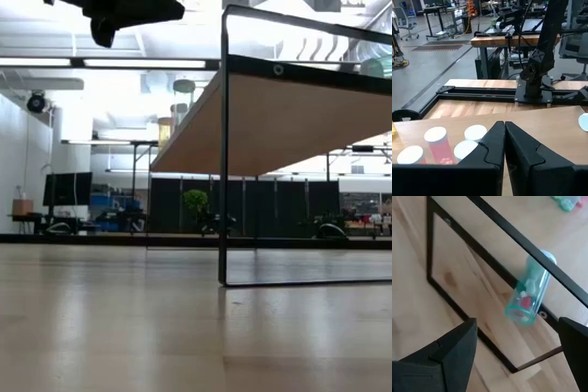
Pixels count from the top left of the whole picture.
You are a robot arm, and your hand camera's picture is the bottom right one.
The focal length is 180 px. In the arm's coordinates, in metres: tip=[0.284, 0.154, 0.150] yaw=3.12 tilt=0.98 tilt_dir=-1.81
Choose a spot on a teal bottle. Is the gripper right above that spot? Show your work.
Teal bottle: pixel (530, 294)
Going straight down, the gripper lands at: (474, 370)
Offset right in the image: about 0.014 m
Offset up in the image: about 0.030 m
Image right, in the arm's axes = (cos(yaw), sin(yaw)) = (cos(3.12), sin(3.12)) = (-1.000, 0.022)
Image up, in the arm's axes = (-sin(yaw), cos(yaw)) = (-0.022, -1.000)
Move = offset right * image right + offset up * image up = 0.014 * (-1.000, 0.022) + 0.030 * (-0.022, -1.000) = (-0.015, -0.030) m
Goal = tip + move = (0.284, 0.154) + (-0.015, -0.030) = (0.269, 0.124) m
Length of the move = sqrt((-0.015)^2 + (-0.030)^2) = 0.034 m
Lined up (within 0.02 m)? 0.034 >= 0.02, so no
